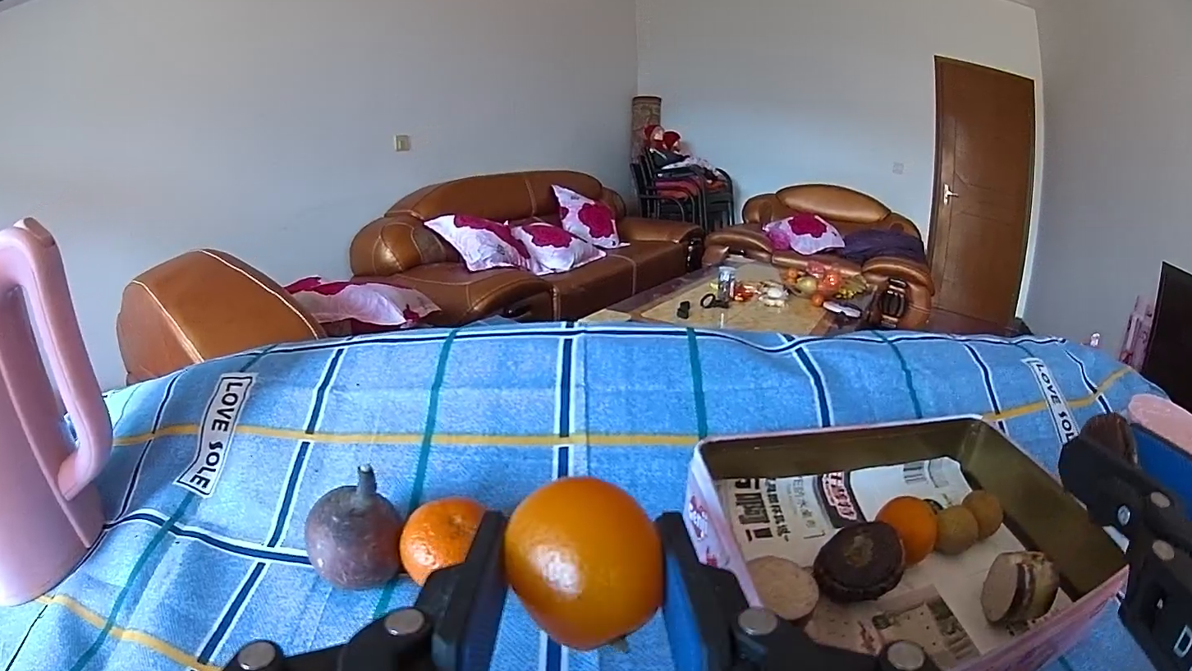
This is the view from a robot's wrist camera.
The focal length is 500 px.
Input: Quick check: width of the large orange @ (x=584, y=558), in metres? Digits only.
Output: 0.032
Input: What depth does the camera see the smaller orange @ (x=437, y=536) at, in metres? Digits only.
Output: 0.195
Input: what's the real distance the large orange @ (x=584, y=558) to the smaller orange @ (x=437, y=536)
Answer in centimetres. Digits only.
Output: 11.9
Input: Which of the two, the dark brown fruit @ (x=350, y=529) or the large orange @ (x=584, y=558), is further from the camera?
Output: dark brown fruit
